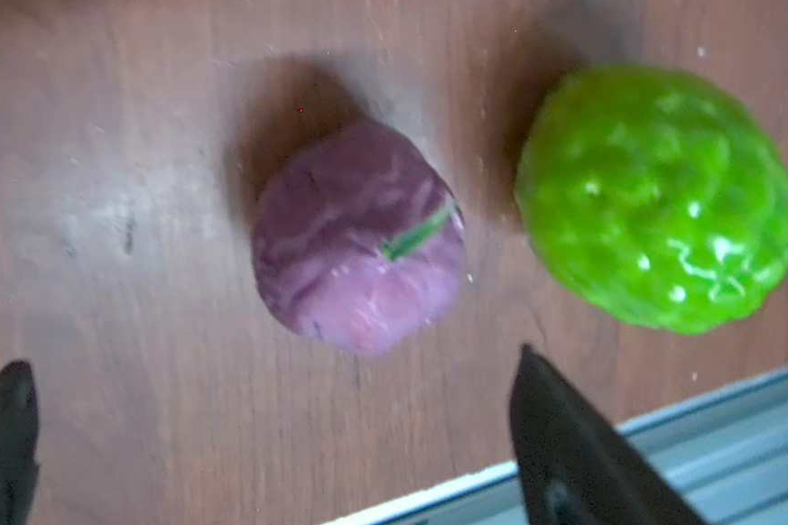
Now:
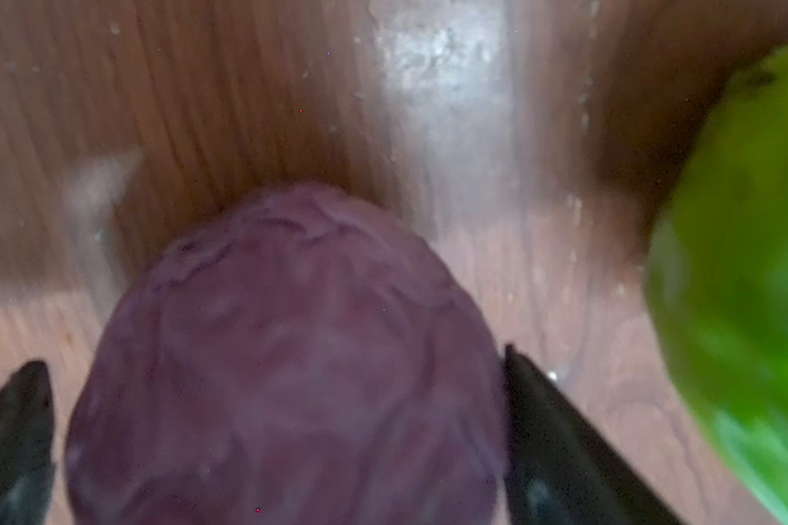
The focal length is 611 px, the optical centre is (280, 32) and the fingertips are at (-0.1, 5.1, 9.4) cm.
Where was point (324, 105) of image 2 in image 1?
[362, 97]
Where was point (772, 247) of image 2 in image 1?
[564, 146]
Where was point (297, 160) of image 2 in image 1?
[354, 116]
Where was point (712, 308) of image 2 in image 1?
[543, 175]
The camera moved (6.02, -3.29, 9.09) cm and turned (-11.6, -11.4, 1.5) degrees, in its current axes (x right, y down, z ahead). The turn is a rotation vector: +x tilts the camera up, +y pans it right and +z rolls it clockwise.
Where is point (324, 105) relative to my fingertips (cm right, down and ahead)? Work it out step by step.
Same point in image 1: (362, 97)
Lens distortion: small
Corrected for the turn = (362, 97) rotated by (11.6, 11.4, -1.5) degrees = (491, -31)
Parallax in x = 491 - 324 = 167 px
Pixels from centre = 491 - 280 = 211 px
Depth = (focal length · move right - pixels from centre · move ahead) / parallax = (611 · 6.02 - 211 · 9.09) / 167 = (3678.22 - 1917.99) / 167 = 1760.23 / 167 = 10.5 cm
Right of the camera = (x - centre x) · depth / focal length = (324 - 280) · 10.5 / 611 = 0.8 cm
Down from the camera = (y - centre y) · depth / focal length = (105 - 32) · 10.5 / 611 = 1.3 cm
Offset = (right, down, depth) - fingertips = (0.8, 1.3, 10.5) - (-0.1, 5.1, 9.4) = (0.9, -3.8, 1.1) cm
Between the fingers? no
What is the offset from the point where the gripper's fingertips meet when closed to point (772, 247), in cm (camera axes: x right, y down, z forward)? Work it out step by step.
Same point in image 1: (564, 146)
Lens distortion: small
Corrected for the turn = (564, 146) rotated by (11.6, 11.4, -1.5) degrees = (724, 17)
Parallax in y = 17 - 247 = -230 px
Pixels from centre = 17 - 32 = -15 px
Depth = (focal length · move down - pixels from centre · move ahead) / parallax = (611 · (-3.29) - (-15) · 9.09) / (-230) = (-2010.19 - (-136.35)) / (-230) = -1873.84 / (-230) = 8.1 cm
Right of the camera ≈ 6.6 cm
Down from the camera ≈ 2.7 cm
Offset = (right, down, depth) - fingertips = (6.6, 2.7, 8.1) - (-0.1, 5.1, 9.4) = (6.7, -2.4, -1.3) cm
Between the fingers? no
